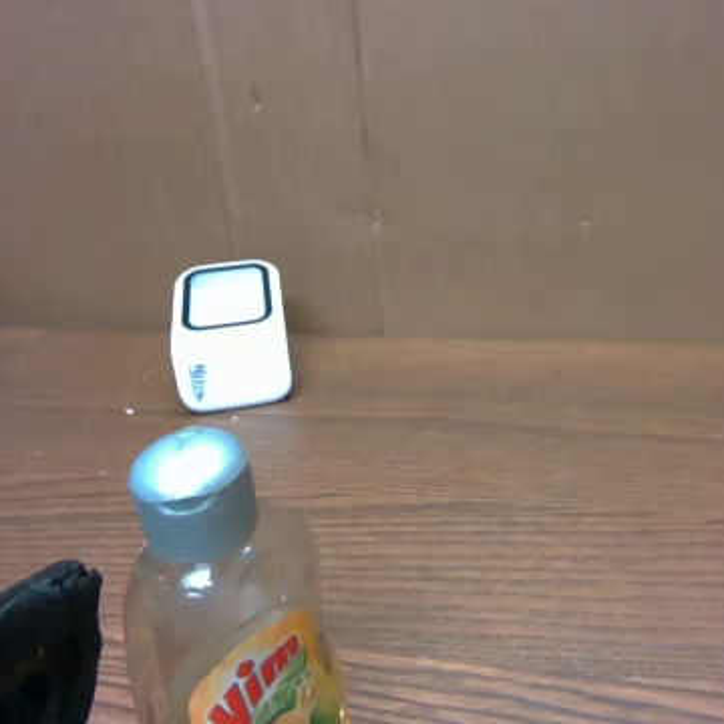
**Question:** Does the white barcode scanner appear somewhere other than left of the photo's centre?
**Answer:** no

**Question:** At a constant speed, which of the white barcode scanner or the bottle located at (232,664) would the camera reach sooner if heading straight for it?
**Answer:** the bottle

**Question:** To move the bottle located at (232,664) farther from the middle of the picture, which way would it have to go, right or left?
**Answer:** left

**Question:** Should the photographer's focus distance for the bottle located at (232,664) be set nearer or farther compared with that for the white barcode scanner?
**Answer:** nearer

